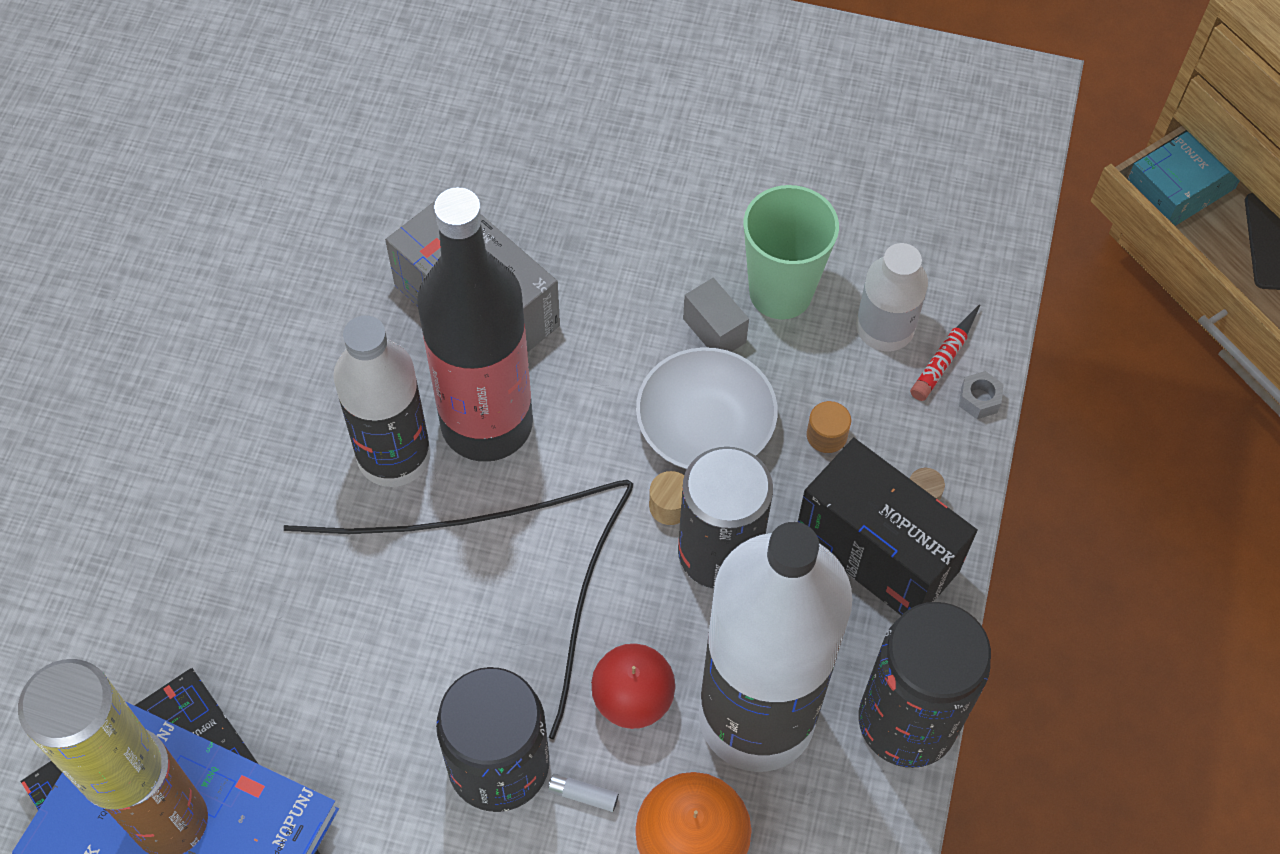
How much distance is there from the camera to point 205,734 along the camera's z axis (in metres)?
1.29

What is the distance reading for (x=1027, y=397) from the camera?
91.95 inches

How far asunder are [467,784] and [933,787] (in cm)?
34.4

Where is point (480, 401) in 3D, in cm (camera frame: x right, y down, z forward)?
(-12.1, -1.9, 132.8)

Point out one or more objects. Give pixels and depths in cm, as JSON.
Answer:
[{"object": "box", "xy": [885, 528], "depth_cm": 130.4}, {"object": "cylinder", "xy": [666, 497], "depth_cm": 137.1}]

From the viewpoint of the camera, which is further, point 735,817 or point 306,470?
point 306,470

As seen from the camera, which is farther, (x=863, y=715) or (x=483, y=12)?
(x=483, y=12)

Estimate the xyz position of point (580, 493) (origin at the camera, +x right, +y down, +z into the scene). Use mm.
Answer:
(-48, 53, 1398)

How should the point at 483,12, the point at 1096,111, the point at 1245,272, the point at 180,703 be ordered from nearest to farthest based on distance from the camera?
the point at 180,703 → the point at 483,12 → the point at 1245,272 → the point at 1096,111

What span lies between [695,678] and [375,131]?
58.7 cm

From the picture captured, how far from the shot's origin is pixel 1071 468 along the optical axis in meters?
2.29

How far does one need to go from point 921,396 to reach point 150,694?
65.2cm

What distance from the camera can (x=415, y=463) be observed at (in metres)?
1.39

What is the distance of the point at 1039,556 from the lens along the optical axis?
2.23 metres

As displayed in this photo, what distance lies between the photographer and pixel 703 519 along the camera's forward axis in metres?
1.26

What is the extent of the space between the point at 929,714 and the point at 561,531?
345 mm

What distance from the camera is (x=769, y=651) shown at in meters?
1.09

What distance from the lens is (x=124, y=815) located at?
1.13 meters
